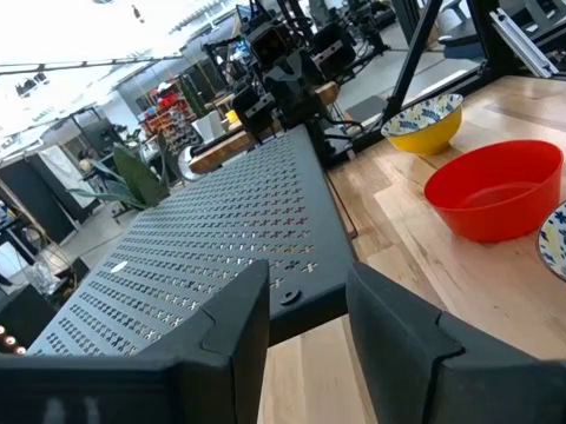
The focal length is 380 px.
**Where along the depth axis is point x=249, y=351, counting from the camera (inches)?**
2.7

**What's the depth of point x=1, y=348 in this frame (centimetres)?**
280.6

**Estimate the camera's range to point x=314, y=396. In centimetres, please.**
30.9

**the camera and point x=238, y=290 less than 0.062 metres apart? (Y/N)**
N.

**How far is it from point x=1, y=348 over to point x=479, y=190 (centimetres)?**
349.0

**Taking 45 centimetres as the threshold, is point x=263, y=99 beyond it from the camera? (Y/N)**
Y.

